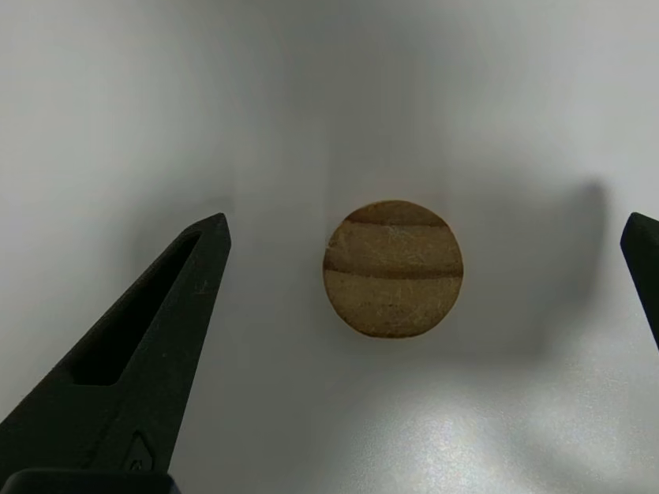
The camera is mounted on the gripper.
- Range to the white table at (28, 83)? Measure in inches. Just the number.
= 5.8
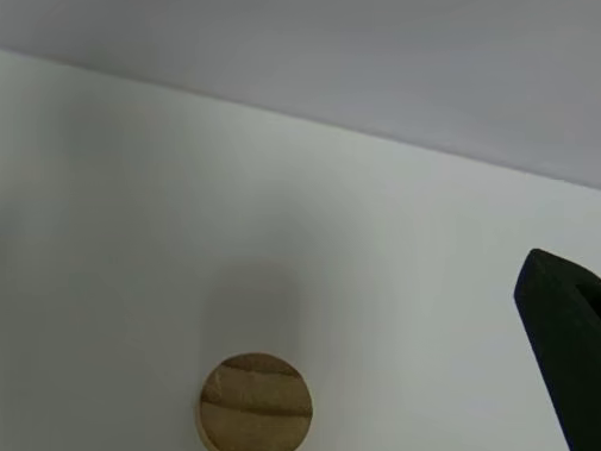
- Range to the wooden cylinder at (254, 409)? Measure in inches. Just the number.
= 9.2
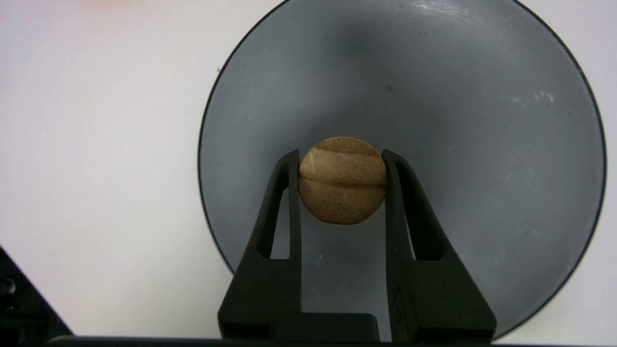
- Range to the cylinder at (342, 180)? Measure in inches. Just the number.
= 5.2
